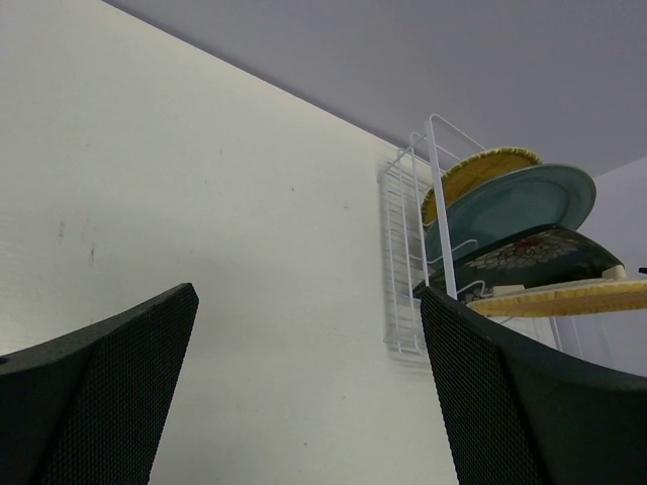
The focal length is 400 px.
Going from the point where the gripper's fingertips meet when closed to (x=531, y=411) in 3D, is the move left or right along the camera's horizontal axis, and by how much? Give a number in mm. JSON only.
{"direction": "right", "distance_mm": 43}

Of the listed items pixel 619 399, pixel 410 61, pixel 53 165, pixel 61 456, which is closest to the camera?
pixel 619 399

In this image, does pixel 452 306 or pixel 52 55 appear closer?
pixel 452 306

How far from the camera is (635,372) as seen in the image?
684 mm

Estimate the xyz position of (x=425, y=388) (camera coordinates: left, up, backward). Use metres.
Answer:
(-0.128, -0.179, -0.491)

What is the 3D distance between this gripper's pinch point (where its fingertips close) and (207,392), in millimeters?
226

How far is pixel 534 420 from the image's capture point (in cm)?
6.9

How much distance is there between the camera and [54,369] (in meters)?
0.073

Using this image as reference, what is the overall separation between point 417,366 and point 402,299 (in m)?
0.085

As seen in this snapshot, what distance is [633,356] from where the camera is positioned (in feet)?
2.266

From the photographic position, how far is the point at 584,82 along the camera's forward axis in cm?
54.2

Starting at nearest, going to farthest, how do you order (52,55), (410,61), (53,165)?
1. (53,165)
2. (52,55)
3. (410,61)

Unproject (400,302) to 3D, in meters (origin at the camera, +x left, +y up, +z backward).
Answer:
(-0.103, -0.075, -0.516)

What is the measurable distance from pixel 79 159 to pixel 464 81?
466 millimetres

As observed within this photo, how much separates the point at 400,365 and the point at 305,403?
147 mm

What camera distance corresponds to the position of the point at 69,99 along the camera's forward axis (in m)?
0.334

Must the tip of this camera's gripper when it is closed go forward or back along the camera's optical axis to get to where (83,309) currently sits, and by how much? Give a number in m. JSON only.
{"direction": "forward", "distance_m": 0.142}

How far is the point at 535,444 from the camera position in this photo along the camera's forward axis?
6.9cm

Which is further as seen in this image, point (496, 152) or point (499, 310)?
point (496, 152)

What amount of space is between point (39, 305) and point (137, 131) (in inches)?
6.87

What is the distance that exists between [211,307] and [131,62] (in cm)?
25.3

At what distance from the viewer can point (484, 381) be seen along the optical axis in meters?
0.090

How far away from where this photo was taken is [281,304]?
1.316 ft

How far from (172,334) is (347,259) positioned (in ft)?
1.189

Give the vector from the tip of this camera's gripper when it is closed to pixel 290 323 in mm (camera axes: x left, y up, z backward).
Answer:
(26, -62, -251)

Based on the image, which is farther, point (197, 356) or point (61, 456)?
point (197, 356)

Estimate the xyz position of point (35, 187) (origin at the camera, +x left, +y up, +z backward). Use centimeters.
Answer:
(21.8, 4.4, -29.8)
